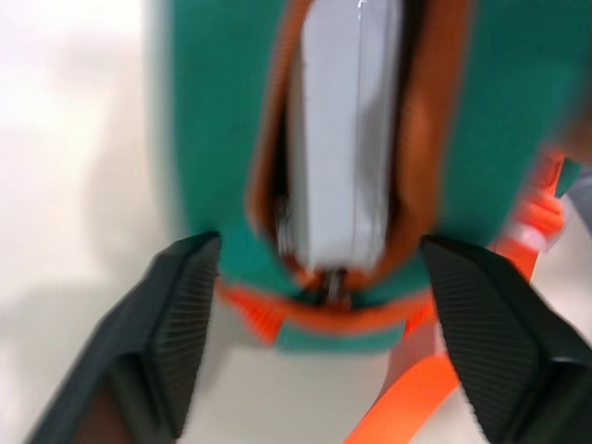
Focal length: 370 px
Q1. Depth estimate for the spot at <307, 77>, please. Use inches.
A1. Approx. 3.1 in

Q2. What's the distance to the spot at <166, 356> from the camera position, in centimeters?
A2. Approx. 6.2 cm

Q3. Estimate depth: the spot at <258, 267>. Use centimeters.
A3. Approx. 11.0 cm

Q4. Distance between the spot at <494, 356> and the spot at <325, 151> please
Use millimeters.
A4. Approx. 55 mm

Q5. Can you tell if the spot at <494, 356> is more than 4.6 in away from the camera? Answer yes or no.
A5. No

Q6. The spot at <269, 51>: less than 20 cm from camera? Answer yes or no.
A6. Yes

